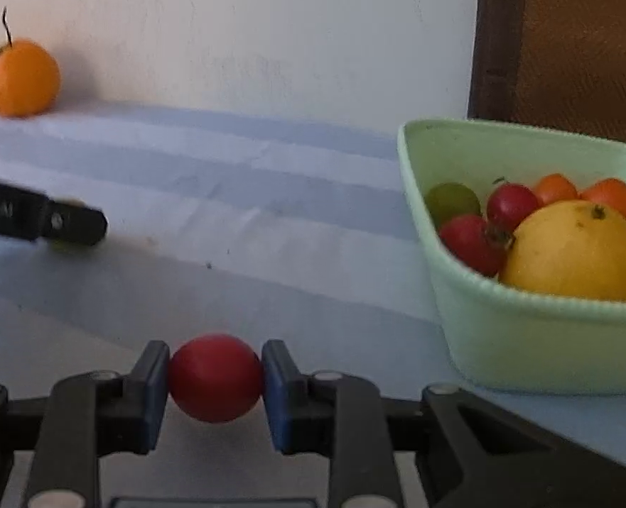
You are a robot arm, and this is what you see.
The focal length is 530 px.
Which of these is closer to the viewer: the point at (377, 428) or the point at (307, 152)?
the point at (377, 428)
Work out how far the point at (181, 81) is from the camera's viewpoint. Roughly is fine.
468 millimetres
Estimate the distance from the camera to the point at (13, 68). Roughly is fine.
403 millimetres
